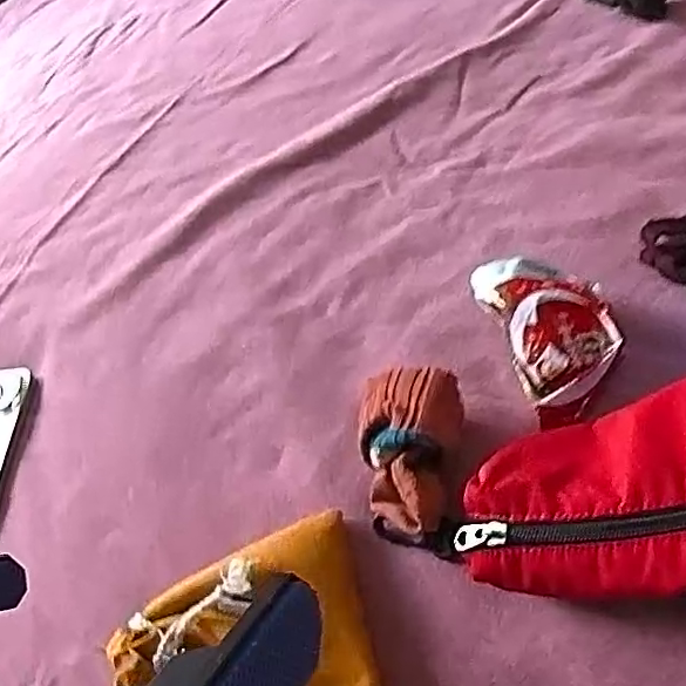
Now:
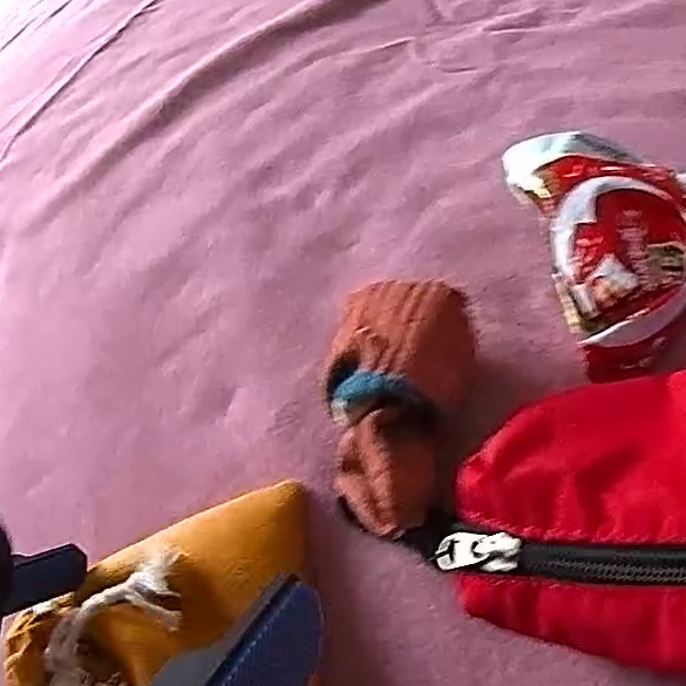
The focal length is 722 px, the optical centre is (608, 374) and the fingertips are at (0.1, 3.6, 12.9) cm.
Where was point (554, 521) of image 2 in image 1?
[528, 510]
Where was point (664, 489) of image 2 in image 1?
[595, 487]
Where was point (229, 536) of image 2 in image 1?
[290, 550]
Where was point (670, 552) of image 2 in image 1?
[601, 522]
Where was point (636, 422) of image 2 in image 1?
[575, 449]
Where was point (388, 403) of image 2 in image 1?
[410, 448]
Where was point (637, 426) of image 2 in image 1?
[576, 452]
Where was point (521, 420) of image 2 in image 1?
[500, 454]
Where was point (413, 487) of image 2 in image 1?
[431, 503]
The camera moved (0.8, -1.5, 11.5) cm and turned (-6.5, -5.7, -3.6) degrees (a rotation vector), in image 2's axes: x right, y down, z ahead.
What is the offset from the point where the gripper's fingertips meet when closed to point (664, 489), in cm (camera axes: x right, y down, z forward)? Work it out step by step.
Match in image 1: (595, 487)
Lens distortion: small
Without the rotation = (595, 487) rotated by (6.5, 5.7, 3.6) degrees = (662, 406)
Disparity in y = 406 - 489 = -83 px
Pixels from centre = 406 - 374 = 32 px
Depth = (focal length * move down - pixels from centre * move ahead) / disparity = (722 * (-1.5) - 32 * 11.5) / (-83) = (-1083 - 368) / (-83) = -1451 / (-83) = 17.5 cm
Right of the camera = (x - centre x) * depth / focal length = (664 - 608) * 17.5 / 722 = 1.4 cm
Down from the camera = (y - centre y) * depth / focal length = (489 - 374) * 17.5 / 722 = 2.8 cm
Offset = (right, down, depth) - fingertips = (1.4, 2.8, 17.5) - (0.1, 3.6, 12.9) = (1.3, -0.8, 4.6) cm
If I closed now, would that point be between the fingertips? no
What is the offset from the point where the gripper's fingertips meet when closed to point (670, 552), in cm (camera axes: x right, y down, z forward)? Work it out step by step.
Match in image 1: (601, 522)
Lens distortion: small
Without the rotation = (601, 522) rotated by (6.5, 5.7, 3.6) degrees = (666, 440)
Disparity in y = 440 - 552 = -112 px
Pixels from centre = 440 - 374 = 66 px
Depth = (focal length * move down - pixels from centre * move ahead) / disparity = (722 * (-1.5) - 66 * 11.5) / (-112) = (-1083 - 759) / (-112) = -1842 / (-112) = 16.4 cm
Right of the camera: about 1.4 cm
Down from the camera: about 4.2 cm
Offset = (right, down, depth) - fingertips = (1.4, 4.2, 16.4) - (0.1, 3.6, 12.9) = (1.3, 0.6, 3.5) cm
If I closed now, would that point be between the fingertips? no
